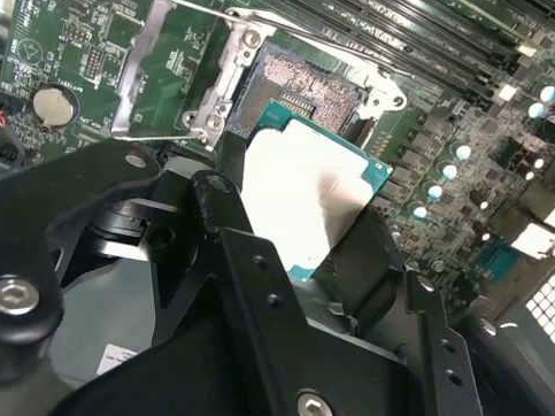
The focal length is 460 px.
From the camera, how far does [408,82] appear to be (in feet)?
0.779

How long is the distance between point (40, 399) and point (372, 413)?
5.1 cm

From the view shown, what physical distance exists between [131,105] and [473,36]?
0.580 ft

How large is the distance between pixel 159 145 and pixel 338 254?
136 mm

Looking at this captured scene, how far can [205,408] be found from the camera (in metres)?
0.064

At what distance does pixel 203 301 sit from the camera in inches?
3.55

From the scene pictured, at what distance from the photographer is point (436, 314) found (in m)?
0.110

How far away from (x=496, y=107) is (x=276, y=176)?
14.5 cm

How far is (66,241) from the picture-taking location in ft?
0.277

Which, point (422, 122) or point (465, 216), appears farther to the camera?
point (465, 216)

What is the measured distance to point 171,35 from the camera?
0.223 meters

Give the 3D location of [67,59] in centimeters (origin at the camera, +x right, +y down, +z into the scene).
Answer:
(-10.6, -7.5, 22.6)

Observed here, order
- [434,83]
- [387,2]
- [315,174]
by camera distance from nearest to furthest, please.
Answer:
[315,174]
[387,2]
[434,83]

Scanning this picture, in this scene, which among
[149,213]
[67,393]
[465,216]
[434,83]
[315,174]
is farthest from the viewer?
[465,216]

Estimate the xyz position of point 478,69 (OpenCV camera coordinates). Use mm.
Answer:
(101, -70, 231)

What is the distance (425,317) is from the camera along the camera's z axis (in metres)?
0.101

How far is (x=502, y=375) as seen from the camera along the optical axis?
3.93 inches

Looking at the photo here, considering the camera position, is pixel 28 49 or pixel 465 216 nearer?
pixel 28 49

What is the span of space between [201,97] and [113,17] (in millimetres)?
56

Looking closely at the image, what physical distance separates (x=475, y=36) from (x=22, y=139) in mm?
242

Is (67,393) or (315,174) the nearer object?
(67,393)

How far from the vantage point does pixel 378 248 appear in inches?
5.25

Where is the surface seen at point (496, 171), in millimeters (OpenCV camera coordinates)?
(126, -21, 263)
